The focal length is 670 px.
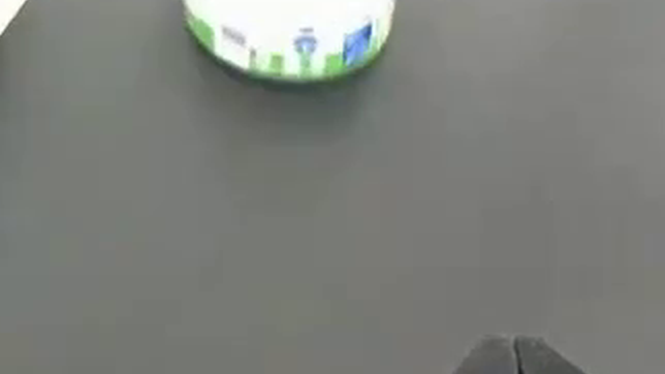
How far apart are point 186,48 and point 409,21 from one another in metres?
0.095

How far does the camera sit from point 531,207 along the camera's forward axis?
24.9 cm

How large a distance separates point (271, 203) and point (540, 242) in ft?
0.322

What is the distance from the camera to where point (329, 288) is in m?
0.223

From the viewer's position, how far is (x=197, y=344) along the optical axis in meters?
0.209

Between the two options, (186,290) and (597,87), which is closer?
(186,290)

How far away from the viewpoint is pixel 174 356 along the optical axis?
0.676 feet

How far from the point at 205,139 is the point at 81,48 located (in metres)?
0.061

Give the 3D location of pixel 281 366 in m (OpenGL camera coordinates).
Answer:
(-0.015, -0.055, -0.206)

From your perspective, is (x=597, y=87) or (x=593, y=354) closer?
(x=593, y=354)

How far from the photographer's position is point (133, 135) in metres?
0.251

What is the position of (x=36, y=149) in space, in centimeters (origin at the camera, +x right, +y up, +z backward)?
(-9.6, 1.1, -24.5)

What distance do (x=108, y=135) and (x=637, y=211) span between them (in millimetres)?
199

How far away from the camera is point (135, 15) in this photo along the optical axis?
285 mm

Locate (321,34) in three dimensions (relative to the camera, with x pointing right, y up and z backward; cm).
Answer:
(-0.3, 5.5, -25.2)

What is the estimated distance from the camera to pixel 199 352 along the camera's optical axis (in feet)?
0.680

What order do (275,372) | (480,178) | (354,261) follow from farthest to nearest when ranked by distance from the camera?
(480,178) → (354,261) → (275,372)

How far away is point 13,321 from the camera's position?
0.209 meters

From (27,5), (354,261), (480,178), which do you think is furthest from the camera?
(27,5)

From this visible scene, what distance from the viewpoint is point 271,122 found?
0.854 feet

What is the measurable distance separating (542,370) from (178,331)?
0.486 ft

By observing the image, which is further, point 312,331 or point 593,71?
point 593,71
